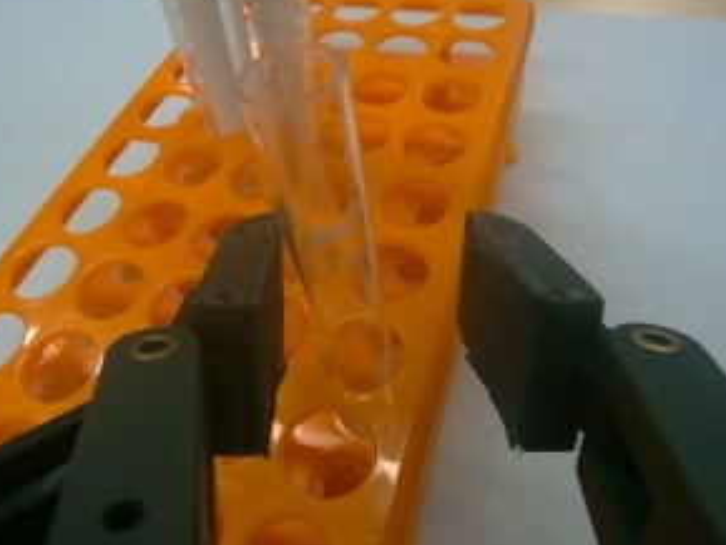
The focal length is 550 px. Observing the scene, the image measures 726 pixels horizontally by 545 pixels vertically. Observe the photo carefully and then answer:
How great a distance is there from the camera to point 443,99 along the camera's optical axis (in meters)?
0.175

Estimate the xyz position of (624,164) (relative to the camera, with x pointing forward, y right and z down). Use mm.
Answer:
(214, 100, -42)

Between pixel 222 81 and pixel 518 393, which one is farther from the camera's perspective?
pixel 222 81

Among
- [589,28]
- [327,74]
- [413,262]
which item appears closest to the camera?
[327,74]

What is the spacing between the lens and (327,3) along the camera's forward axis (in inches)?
8.23

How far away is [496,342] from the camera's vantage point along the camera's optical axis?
90mm

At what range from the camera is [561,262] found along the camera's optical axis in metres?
0.086

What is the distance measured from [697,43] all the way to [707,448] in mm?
258

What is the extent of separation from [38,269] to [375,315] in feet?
0.386

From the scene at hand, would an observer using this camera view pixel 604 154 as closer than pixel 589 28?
Yes

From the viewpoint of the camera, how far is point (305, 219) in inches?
3.49

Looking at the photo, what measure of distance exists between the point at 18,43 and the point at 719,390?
37.7cm

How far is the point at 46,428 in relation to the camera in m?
0.069

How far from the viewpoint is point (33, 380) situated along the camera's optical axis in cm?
12.4

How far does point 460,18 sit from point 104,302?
0.511 ft

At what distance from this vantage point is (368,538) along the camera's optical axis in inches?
3.91

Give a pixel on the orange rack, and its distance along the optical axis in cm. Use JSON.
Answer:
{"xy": [455, 101], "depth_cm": 17.5}

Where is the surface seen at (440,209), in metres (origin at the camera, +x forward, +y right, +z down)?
(0.147, 0.021, -0.017)
